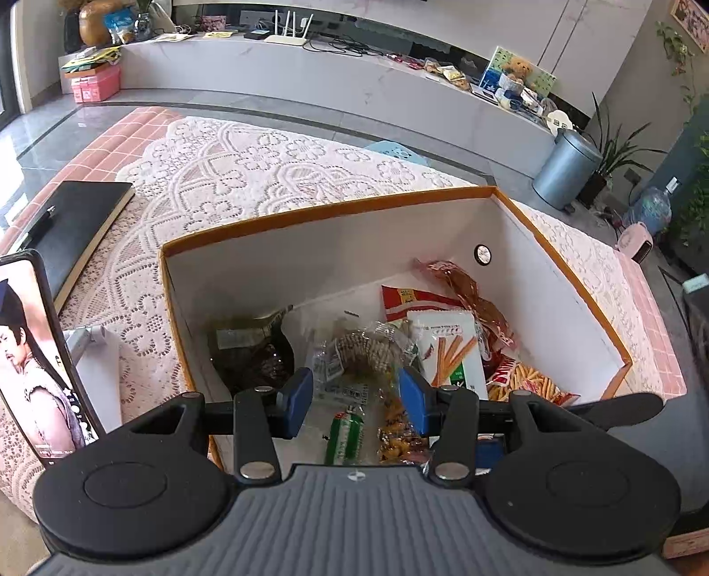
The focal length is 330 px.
**Question:** is there a stand here
True or false?
**Answer:** true

**Question:** Find the depth of point 542,203. Tell me briefly.
**Answer:** Estimated at 142.9 cm.

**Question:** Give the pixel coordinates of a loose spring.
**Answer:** I can't spot any loose spring.

**Question:** is point 378,338 more distant from the lens than point 446,80
True or false?
**Answer:** false

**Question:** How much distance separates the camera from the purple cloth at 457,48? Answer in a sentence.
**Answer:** I'd need a view that shows the purple cloth, and this one doesn't.

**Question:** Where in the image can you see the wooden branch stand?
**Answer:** I'd need a view that shows the wooden branch stand, and this one doesn't.

